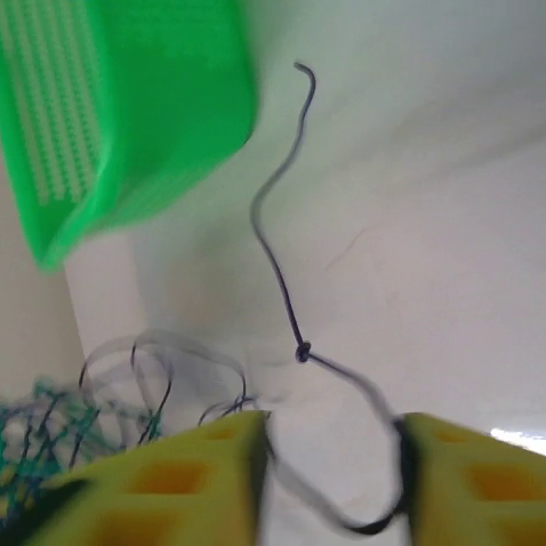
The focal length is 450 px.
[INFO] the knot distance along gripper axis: 15.0 centimeters
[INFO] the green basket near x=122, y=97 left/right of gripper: left
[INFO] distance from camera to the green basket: 18.0 centimeters
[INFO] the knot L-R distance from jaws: left: 1.8 centimeters
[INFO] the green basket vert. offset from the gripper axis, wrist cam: up: 5.4 centimeters
